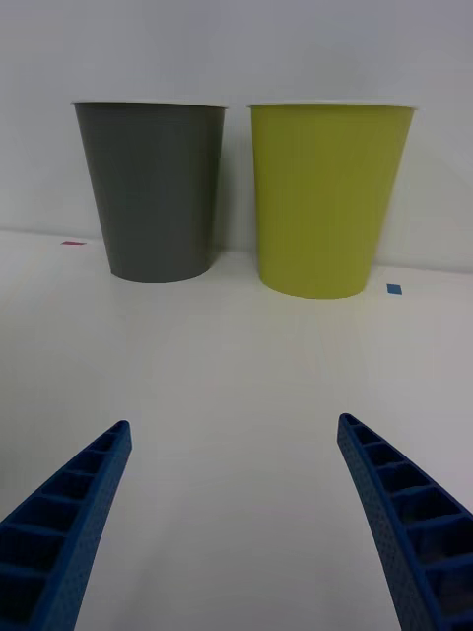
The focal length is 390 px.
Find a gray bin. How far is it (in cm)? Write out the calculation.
Position in the image: (155, 184)
Edge pixels: (145, 281), (149, 103)
Span in the image = √((149 - 145)² + (281 - 103)²) = 178 px
Physical span ≈ 22.8 cm
Depth = focal length · physical span / span in the image = 390 · 22.8 / 178 = 50.0 cm
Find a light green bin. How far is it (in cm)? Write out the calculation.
Position in the image: (322, 193)
Edge pixels: (332, 103), (332, 297)
Span in the image = 297 - 103 = 194 px
Physical span ≈ 23.1 cm
Depth = focal length · physical span / span in the image = 390 · 23.1 / 194 = 46.4 cm
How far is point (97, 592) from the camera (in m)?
0.191
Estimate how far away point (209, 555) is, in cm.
20.9
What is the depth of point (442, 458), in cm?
27.3
